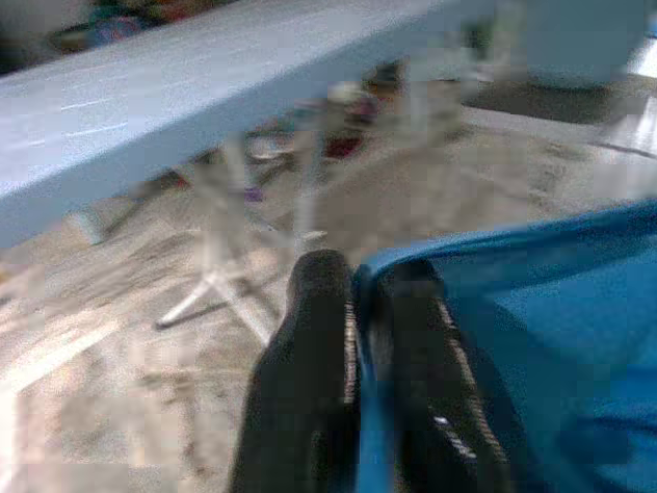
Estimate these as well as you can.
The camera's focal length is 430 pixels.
> What's the range from the camera to pixel x=226, y=120? In centimetres, please. Digits only.
42
> Can you tell if pixel x=446, y=254 is more than 4 centimeters away from the camera?
yes
> Does pixel x=130, y=115 or pixel x=151, y=328 sit farther from the camera?
pixel x=151, y=328
> Say which is more distant from the camera: pixel x=330, y=288 or pixel x=43, y=415.
pixel x=43, y=415
> Find the depth of pixel x=253, y=387. In centimetres, please. Digits only.
6
> What's the straight distance from pixel x=151, y=328 over to pixel x=446, y=254? In centimetres, please. Digits only.
128
